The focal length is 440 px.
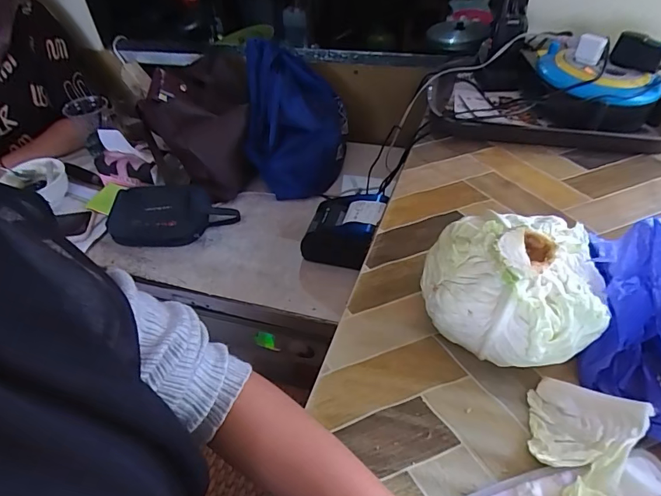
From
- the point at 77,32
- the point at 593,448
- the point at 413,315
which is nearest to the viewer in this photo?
the point at 593,448

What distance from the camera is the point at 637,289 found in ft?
1.297

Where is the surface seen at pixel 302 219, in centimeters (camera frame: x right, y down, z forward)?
(-5.5, -5.6, 85.1)

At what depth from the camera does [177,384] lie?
0.293 meters

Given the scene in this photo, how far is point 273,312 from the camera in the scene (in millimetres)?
721

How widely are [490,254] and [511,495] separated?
0.190m

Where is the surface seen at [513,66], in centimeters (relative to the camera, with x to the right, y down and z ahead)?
(31.5, -31.2, 75.5)

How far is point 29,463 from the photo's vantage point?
16.8 centimetres

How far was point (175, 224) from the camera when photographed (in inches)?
32.31

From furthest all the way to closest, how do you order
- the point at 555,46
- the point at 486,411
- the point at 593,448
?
the point at 555,46, the point at 486,411, the point at 593,448

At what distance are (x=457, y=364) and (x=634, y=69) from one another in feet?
1.813

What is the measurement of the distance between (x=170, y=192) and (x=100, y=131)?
19.5 centimetres

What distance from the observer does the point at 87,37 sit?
1.016 metres

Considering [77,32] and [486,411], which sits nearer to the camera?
[486,411]

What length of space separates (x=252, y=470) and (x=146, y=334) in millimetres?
131

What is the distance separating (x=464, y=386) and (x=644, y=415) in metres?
0.140

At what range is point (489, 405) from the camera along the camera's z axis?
1.294 ft

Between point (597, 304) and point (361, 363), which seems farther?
point (361, 363)

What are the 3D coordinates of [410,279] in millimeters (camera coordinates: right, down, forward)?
(92, 36, 503)

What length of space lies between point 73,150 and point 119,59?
262mm

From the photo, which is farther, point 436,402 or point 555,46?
point 555,46

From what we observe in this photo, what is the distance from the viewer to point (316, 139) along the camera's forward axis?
2.824 ft

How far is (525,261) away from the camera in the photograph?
372 mm
